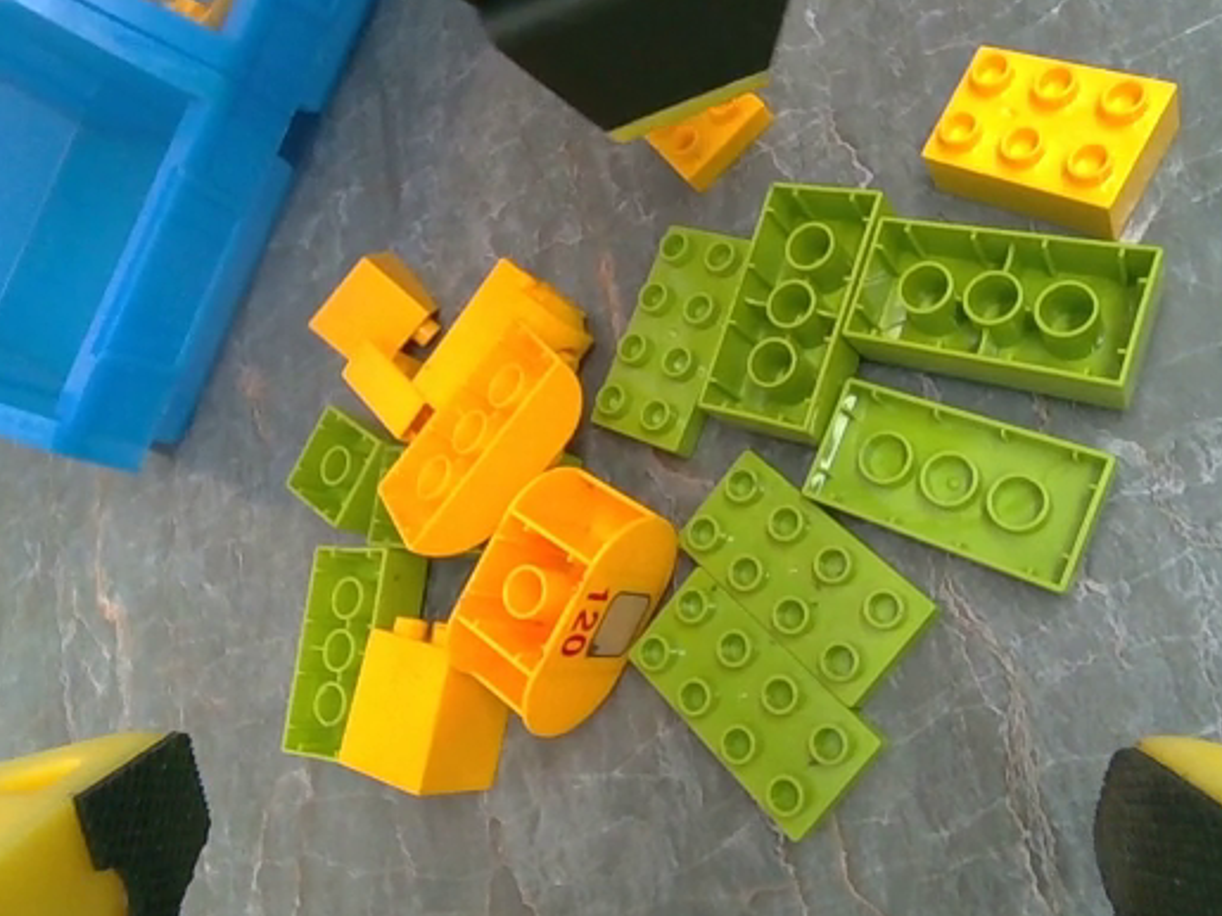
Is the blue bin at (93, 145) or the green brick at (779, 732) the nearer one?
the green brick

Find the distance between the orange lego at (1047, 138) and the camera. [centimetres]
21.7 centimetres

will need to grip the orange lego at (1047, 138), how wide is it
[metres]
0.035 metres

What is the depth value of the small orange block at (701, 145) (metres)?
0.279 metres

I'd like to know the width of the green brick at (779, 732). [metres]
0.030 metres

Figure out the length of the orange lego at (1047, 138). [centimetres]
4.9 centimetres

